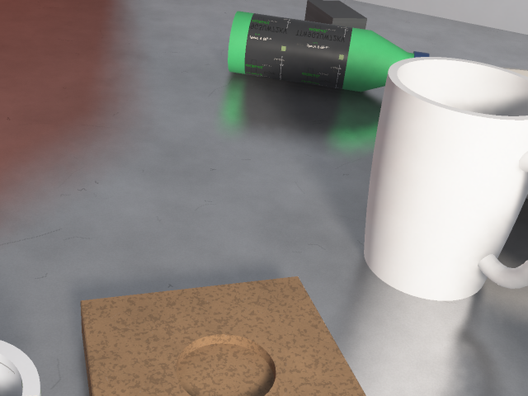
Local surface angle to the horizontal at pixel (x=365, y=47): 47 degrees
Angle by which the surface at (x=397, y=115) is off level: 90 degrees
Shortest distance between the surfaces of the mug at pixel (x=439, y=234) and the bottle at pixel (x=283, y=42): 202 mm
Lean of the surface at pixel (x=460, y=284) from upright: 8 degrees
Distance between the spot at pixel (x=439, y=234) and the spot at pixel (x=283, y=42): 300 mm
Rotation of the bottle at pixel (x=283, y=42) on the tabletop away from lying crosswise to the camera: 9 degrees
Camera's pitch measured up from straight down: 60 degrees
